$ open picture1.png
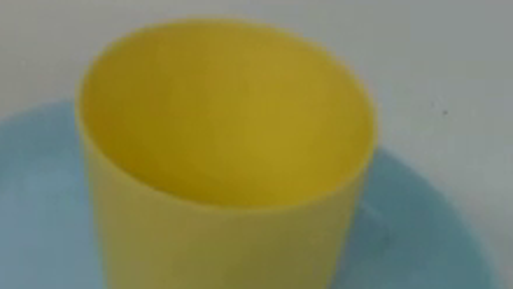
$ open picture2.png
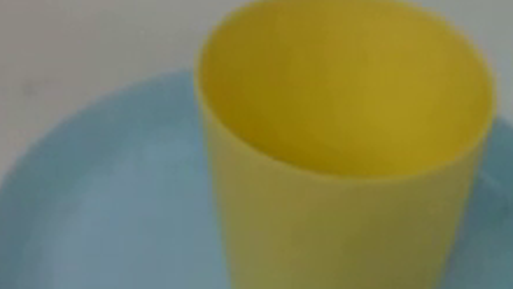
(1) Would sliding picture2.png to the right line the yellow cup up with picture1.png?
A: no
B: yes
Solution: A
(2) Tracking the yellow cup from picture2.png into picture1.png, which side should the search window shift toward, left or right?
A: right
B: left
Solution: B
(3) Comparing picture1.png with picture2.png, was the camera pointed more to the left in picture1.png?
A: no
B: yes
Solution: A
